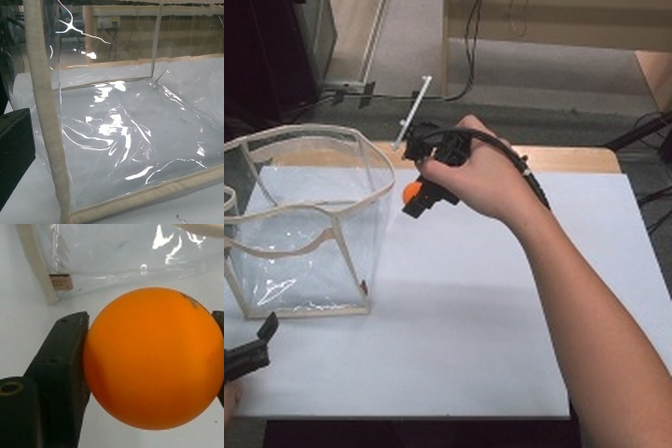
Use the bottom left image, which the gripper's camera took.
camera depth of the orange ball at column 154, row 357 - 3.3in
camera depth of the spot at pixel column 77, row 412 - 3.3in
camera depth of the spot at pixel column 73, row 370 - 3.2in
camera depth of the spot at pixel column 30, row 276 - 12.7in
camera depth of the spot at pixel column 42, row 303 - 12.5in
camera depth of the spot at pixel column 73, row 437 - 3.2in
